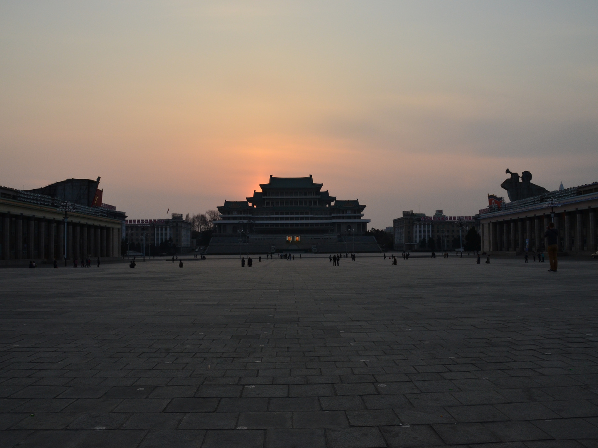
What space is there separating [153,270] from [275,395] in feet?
127

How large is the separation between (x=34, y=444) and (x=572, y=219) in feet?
290

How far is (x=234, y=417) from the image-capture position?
4815 millimetres

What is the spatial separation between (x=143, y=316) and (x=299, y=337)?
5.00 metres

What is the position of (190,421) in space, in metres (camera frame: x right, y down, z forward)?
(-1.10, 2.00, 4.70)

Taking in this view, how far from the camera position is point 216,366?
6.90m

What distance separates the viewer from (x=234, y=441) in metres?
4.22

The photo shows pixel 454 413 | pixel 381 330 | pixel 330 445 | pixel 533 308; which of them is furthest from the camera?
pixel 533 308

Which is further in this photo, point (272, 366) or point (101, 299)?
point (101, 299)

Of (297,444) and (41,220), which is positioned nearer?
(297,444)

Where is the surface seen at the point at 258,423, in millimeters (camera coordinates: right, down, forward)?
(-407, 1994, 4633)

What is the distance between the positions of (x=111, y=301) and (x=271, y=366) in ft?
34.8

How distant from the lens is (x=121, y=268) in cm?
4923

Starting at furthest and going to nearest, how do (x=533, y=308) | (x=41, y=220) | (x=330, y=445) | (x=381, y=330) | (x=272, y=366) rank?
(x=41, y=220) → (x=533, y=308) → (x=381, y=330) → (x=272, y=366) → (x=330, y=445)

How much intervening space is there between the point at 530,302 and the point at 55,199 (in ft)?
242

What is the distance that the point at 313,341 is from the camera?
8.69 meters

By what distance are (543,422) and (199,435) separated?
335 cm

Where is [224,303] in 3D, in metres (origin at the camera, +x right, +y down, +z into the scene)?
(-2.42, 2.56, 15.05)

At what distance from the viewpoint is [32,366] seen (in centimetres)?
700

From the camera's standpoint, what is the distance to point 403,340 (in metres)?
8.65

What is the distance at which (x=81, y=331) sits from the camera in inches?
391

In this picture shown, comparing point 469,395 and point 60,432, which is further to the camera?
point 469,395

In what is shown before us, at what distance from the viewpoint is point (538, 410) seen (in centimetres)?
490
